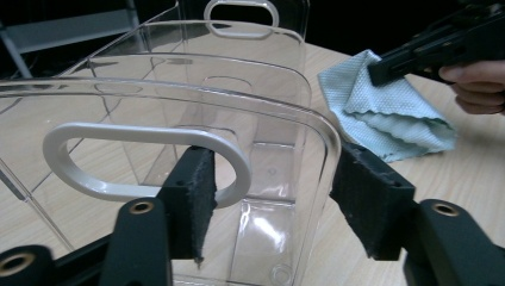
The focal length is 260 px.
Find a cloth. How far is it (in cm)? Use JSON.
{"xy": [386, 119], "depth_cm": 27.8}
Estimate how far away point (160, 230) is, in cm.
5.8
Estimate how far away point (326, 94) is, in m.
0.296
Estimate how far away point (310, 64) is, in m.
0.470
